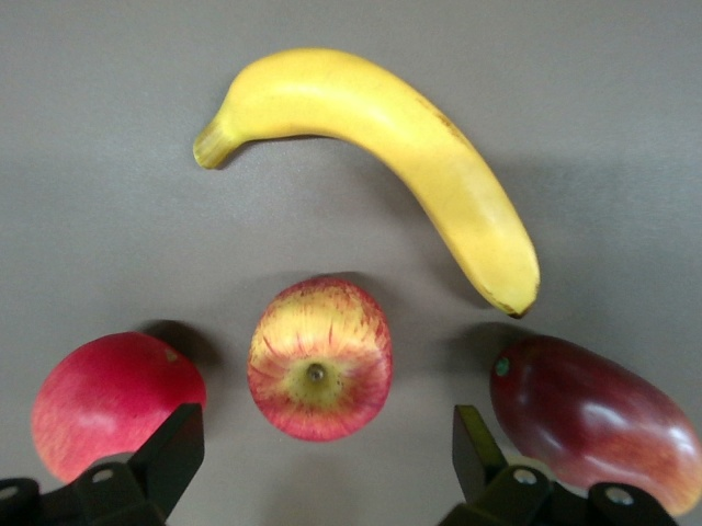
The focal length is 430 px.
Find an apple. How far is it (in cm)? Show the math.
Location: (319, 356)
Endpoints: (319, 278), (319, 441)
Span in the image = 441 - 278 = 163 px
Real span: about 7.6 cm
Distance from the camera = focal length * real span / span in the image = 430 * 7.6 / 163 = 20.0 cm
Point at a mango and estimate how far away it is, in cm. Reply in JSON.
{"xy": [597, 419], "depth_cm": 19.2}
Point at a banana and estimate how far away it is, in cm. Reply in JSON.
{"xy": [407, 164], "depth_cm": 19.2}
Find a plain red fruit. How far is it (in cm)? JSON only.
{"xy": [113, 401], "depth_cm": 19.3}
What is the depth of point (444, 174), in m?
0.190
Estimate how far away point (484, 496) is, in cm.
9.6
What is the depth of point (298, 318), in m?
0.184
